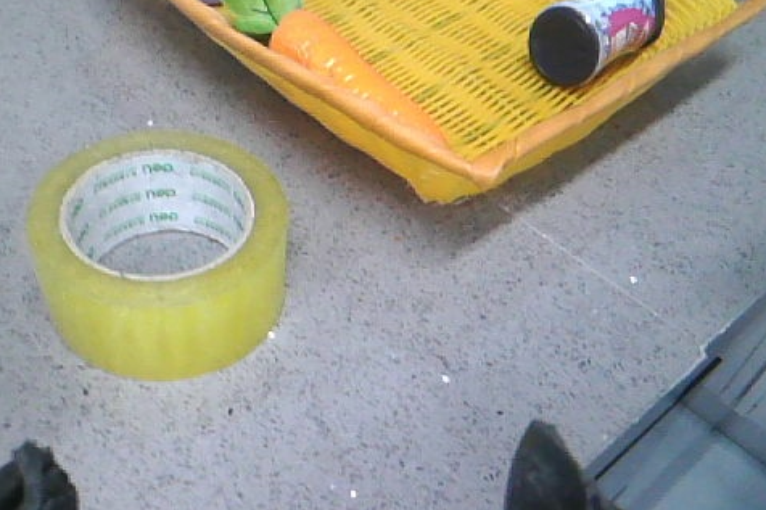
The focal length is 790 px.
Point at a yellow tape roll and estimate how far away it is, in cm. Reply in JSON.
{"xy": [152, 182], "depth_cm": 37.5}
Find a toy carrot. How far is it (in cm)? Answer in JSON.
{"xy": [304, 37], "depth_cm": 43.7}
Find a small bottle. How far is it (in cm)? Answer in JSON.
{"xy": [609, 21], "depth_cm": 44.8}
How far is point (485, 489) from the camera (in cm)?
31.3
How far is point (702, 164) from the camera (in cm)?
45.1
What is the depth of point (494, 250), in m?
0.400
